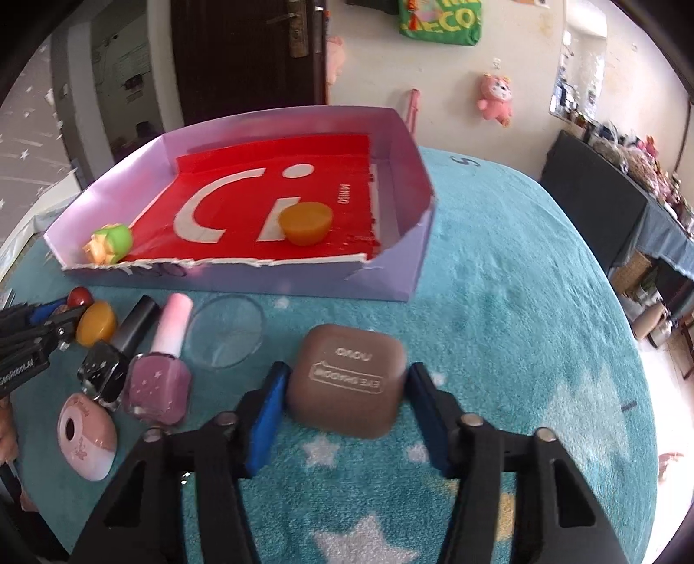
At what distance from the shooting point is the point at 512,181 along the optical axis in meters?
0.278

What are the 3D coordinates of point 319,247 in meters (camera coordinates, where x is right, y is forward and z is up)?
(-0.019, 0.174, 0.036)

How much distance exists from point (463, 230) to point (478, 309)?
81 mm

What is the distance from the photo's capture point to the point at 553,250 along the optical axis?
0.615ft

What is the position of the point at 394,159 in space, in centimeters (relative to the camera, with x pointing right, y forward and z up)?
(4.5, 22.6, 13.5)

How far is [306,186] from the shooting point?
232 millimetres

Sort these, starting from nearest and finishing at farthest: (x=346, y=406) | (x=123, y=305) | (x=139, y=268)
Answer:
(x=346, y=406), (x=139, y=268), (x=123, y=305)

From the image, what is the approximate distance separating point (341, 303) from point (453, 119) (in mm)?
1209

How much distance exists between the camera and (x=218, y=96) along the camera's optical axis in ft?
2.531

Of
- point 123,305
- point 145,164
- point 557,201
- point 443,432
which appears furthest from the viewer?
point 557,201

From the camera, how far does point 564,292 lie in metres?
0.155

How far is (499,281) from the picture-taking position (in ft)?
0.530

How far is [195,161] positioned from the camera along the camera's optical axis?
264 mm

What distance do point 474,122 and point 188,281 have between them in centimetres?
128.4

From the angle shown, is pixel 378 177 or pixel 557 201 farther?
pixel 557 201

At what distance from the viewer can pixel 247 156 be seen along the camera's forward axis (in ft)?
0.875

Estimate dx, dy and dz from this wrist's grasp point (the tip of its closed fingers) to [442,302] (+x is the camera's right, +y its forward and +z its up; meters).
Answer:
(0.055, 0.020, 0.036)

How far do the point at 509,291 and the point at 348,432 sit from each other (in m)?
0.136

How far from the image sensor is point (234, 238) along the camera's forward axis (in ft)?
0.611

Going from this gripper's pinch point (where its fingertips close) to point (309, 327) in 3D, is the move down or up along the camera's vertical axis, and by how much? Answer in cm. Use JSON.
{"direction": "up", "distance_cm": 2.2}

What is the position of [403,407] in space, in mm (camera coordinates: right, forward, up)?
(25, 113, -48)

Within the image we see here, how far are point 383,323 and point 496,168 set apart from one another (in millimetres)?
320

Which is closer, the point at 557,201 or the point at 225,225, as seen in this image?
the point at 225,225

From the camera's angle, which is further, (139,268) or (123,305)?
(123,305)

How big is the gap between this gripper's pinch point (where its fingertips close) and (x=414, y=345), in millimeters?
36

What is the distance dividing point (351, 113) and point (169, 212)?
0.221m

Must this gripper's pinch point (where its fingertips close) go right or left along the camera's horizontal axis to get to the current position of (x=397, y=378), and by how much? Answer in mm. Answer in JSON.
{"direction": "right", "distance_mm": 19}
